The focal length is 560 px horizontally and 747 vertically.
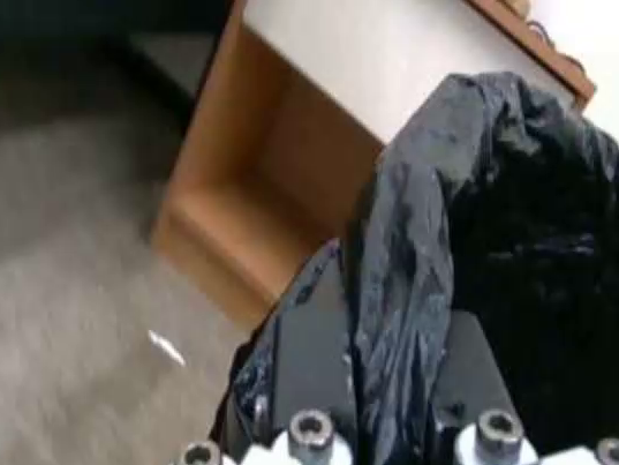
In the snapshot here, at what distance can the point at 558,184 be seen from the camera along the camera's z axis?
0.571 ft

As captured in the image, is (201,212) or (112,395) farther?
(201,212)

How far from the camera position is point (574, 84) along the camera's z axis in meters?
0.613

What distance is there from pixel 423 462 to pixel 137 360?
601 millimetres

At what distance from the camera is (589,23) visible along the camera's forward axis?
3.163 feet

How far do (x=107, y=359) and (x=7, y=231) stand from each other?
0.176 metres

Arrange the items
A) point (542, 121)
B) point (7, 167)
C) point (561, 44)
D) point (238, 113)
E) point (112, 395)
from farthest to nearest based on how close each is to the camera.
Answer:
1. point (561, 44)
2. point (238, 113)
3. point (7, 167)
4. point (112, 395)
5. point (542, 121)

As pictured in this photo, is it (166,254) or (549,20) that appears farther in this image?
(549,20)

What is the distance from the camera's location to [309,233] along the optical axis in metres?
0.976

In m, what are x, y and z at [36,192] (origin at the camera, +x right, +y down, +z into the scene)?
(-0.363, -0.039, 0.752)

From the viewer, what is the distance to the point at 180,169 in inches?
30.81

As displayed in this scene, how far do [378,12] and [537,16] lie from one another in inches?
17.74

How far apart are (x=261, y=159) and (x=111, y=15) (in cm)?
42.8

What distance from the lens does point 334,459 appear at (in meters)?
0.088

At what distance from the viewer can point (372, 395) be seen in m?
0.100

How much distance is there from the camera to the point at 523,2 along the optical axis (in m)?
0.716

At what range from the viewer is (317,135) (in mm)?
1028

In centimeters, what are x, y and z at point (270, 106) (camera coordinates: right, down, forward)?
(-6.7, -16.0, 98.2)

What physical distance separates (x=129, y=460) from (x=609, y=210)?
1.621 ft

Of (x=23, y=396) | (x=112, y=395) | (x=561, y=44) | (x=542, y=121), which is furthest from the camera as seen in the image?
(x=561, y=44)

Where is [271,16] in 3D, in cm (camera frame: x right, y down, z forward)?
(-4.6, -19.5, 70.2)

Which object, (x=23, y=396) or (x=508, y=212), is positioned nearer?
(x=508, y=212)

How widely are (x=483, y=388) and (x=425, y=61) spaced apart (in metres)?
0.591
